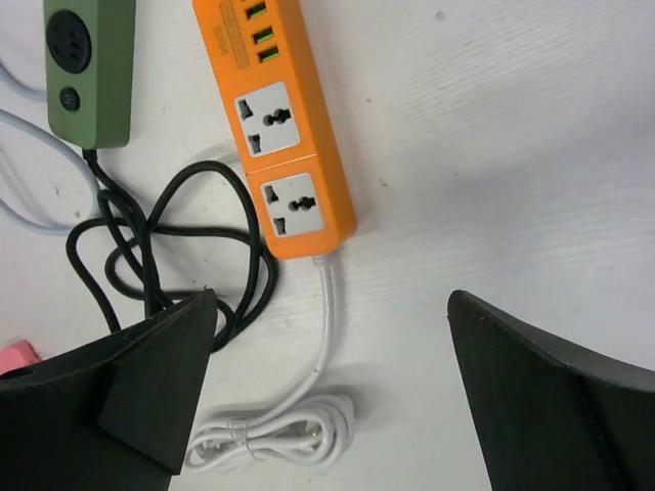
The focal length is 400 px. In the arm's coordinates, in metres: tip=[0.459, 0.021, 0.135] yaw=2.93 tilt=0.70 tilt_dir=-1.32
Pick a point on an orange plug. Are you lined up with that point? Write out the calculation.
Orange plug: at (256, 38)
Spot straight below the gripper: (396, 238)
Gap right in the picture ≈ -0.066 m
Gap up in the picture ≈ 0.109 m
Picture right, in the arm's axes = (cos(yaw), sin(yaw)) = (cos(2.93), sin(2.93)) = (-0.978, 0.210)
Picture up, in the arm's axes = (-sin(yaw), cos(yaw)) = (-0.210, -0.978)
Move = gap right × picture right + gap up × picture up = -0.066 × (-0.978, 0.210) + 0.109 × (-0.210, -0.978) = (0.042, -0.120) m
Target = tip + move = (0.459, 0.021) + (0.042, -0.120) = (0.501, -0.099) m
Length of the move = √(0.042² + (-0.120)²) = 0.127 m
Lined up (within 0.02 m)? 0.127 ≥ 0.02, so no
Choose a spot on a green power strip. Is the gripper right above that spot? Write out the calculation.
Green power strip: at (89, 33)
Spot straight below the gripper: (396, 238)
Gap right in the picture ≈ -0.187 m
Gap up in the picture ≈ 0.122 m
Picture right, in the arm's axes = (cos(yaw), sin(yaw)) = (cos(2.93), sin(2.93)) = (-0.978, 0.210)
Picture up, in the arm's axes = (-sin(yaw), cos(yaw)) = (-0.210, -0.978)
Move = gap right × picture right + gap up × picture up = -0.187 × (-0.978, 0.210) + 0.122 × (-0.210, -0.978) = (0.157, -0.159) m
Target = tip + move = (0.459, 0.021) + (0.157, -0.159) = (0.616, -0.138) m
Length of the move = √(0.157² + (-0.159)²) = 0.223 m
Lined up (within 0.02 m)? 0.223 ≥ 0.02, so no
